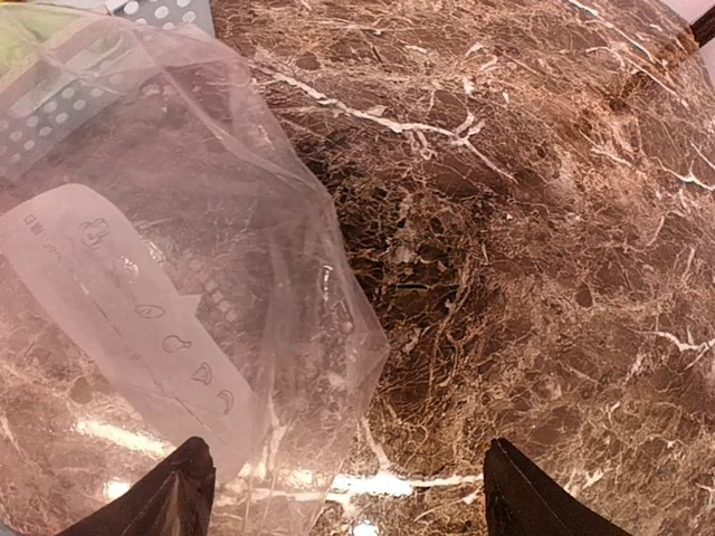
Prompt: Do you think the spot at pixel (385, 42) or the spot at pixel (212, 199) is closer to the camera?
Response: The spot at pixel (212, 199)

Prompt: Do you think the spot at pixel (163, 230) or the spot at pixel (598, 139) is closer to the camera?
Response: The spot at pixel (163, 230)

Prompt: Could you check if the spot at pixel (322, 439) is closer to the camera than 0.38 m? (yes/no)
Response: Yes

